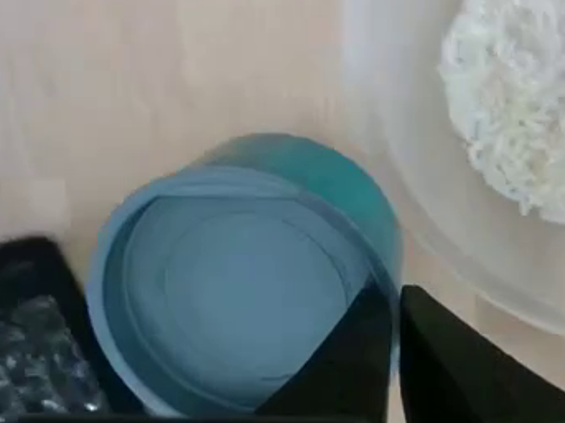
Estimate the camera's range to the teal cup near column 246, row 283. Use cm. 12.1 cm
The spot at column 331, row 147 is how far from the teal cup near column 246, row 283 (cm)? 7.2 cm
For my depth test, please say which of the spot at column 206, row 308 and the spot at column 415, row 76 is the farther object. The spot at column 415, row 76
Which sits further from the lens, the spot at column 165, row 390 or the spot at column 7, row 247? The spot at column 7, row 247
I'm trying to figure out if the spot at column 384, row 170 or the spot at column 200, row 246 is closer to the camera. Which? The spot at column 200, row 246
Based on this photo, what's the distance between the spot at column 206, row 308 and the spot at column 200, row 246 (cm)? 1.5 cm
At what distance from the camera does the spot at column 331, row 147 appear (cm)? 17.7 cm
